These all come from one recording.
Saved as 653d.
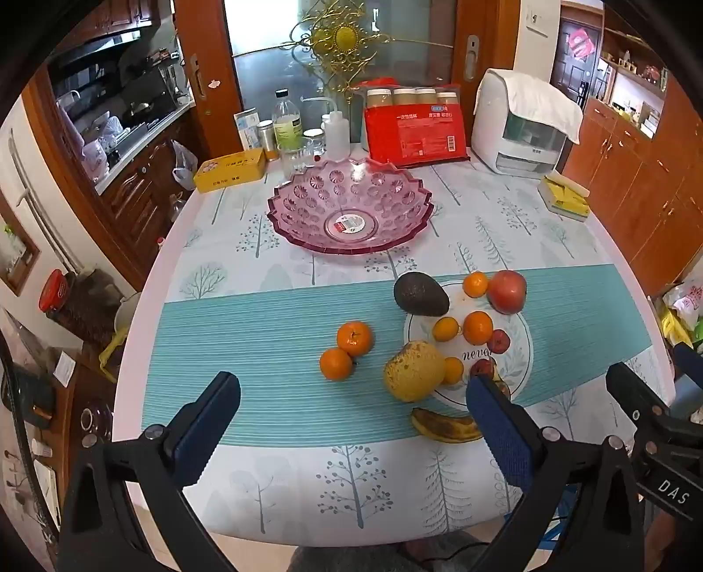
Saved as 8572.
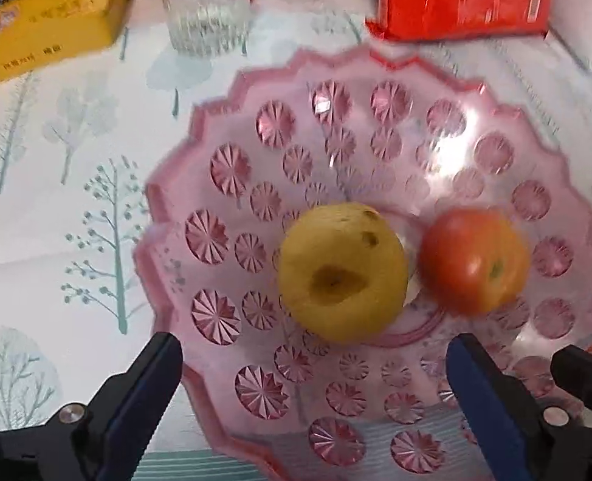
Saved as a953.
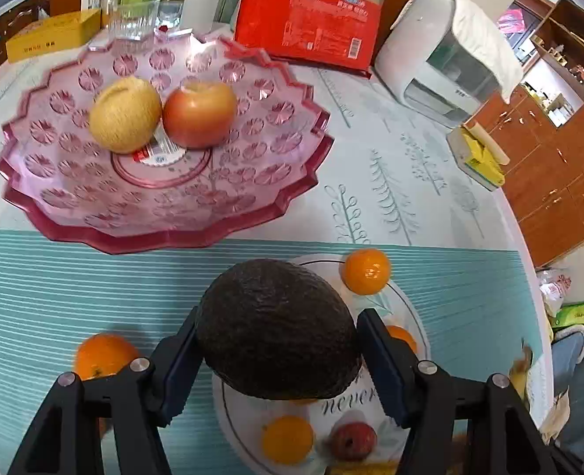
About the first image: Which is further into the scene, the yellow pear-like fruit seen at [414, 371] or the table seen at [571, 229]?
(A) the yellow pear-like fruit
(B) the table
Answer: (B) the table
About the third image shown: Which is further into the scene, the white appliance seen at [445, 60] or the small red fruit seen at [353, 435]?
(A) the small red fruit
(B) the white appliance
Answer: (B) the white appliance
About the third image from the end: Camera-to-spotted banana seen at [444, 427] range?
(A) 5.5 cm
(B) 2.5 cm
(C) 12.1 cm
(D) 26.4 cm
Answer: (D) 26.4 cm
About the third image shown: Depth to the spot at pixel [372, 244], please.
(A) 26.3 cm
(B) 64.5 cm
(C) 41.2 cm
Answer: (A) 26.3 cm
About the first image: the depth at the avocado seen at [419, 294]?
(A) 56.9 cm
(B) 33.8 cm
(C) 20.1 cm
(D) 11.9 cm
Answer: (B) 33.8 cm
